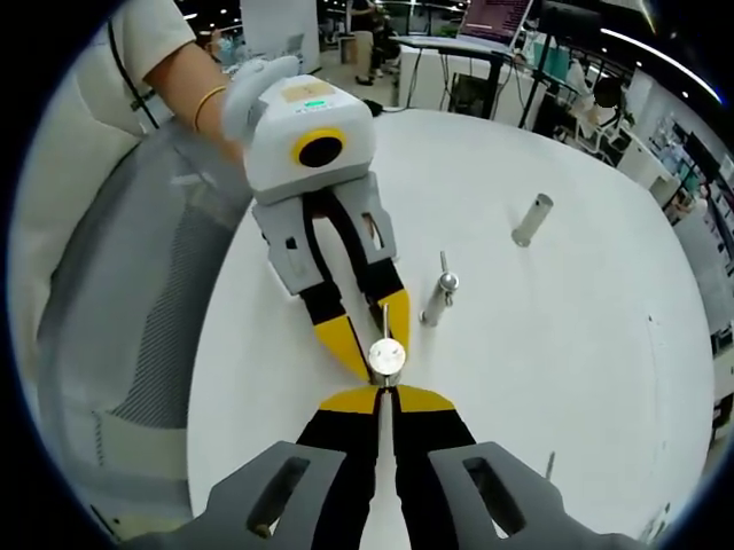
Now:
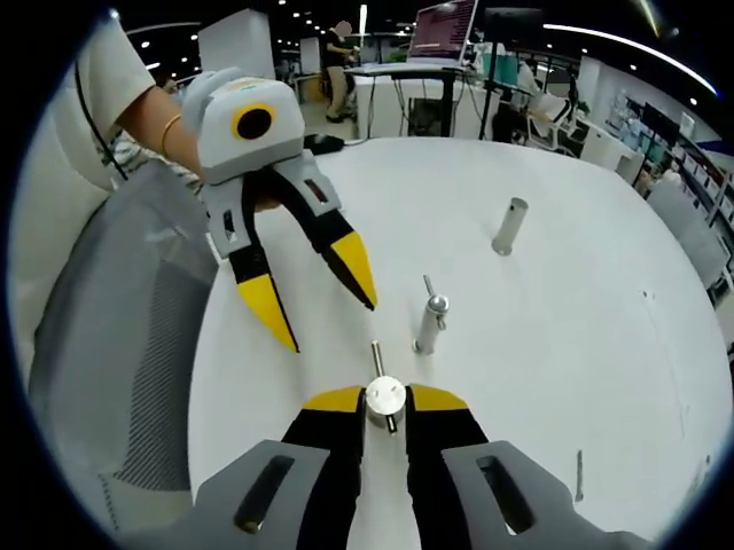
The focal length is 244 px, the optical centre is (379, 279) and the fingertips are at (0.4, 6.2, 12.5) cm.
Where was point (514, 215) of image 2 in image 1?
[538, 210]
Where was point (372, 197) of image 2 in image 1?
[404, 167]
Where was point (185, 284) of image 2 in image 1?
[208, 229]
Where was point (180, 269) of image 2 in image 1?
[205, 215]
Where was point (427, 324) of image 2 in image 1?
[435, 298]
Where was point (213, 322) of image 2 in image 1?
[232, 276]
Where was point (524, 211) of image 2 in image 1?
[549, 208]
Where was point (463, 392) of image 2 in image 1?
[453, 381]
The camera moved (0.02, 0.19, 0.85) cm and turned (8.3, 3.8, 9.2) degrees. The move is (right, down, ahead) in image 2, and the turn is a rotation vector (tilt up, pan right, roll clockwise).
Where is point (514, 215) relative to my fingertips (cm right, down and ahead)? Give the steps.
Match in image 1: (538, 210)
Lens distortion: too large to triangulate
Depth by eye ≈ 20.8 cm
Right of the camera ≈ 13.3 cm
Down from the camera ≈ -6.3 cm
From the fingertips = (right, down, depth) − fingertips = (13.3, -6.3, 20.8) − (0.4, 6.2, 12.5) = (12.9, -12.5, 8.3) cm
If I closed now, would that point be between the fingertips? no
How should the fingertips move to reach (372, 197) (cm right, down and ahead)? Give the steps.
Match in image 1: (404, 167)
Lens distortion: small
Without the rotation = (404, 167) rotated by (-8.3, -3.8, -9.2) degrees = (372, 206)
Disparity in y = 206 − 197 = 9 px, too small to triangulate
Depth by eye ≈ 31.6 cm
Right of the camera ≈ -1.0 cm
Down from the camera ≈ -11.1 cm
From the fingertips = (right, down, depth) − fingertips = (-1.0, -11.1, 31.6) − (0.4, 6.2, 12.5) = (-1.4, -17.3, 19.1) cm
If I closed now, would that point be between the fingertips? no
